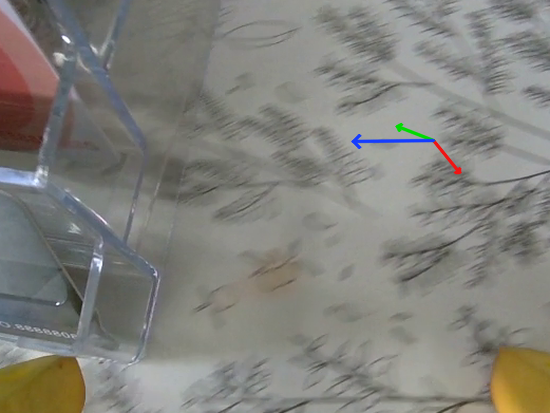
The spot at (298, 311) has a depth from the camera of 0.10 m.
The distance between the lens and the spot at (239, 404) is 0.10 m.
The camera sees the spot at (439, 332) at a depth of 0.10 m.
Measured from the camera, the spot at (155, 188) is 0.11 m away.
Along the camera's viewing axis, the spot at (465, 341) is 0.10 m out.
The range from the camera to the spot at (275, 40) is 0.12 m.
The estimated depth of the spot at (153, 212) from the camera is 0.11 m.
